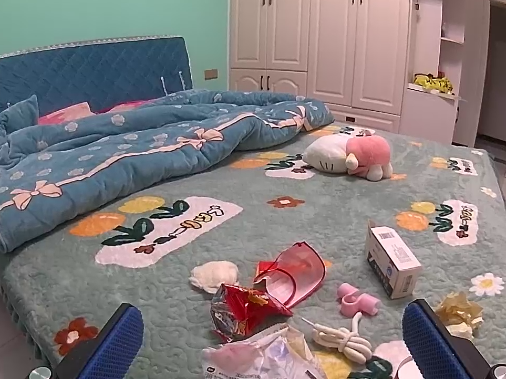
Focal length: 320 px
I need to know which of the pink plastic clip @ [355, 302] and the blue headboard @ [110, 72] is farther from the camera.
the blue headboard

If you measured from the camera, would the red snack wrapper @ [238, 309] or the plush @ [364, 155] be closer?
the red snack wrapper

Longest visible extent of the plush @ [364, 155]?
25.1 cm

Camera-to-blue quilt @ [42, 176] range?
72.2 cm

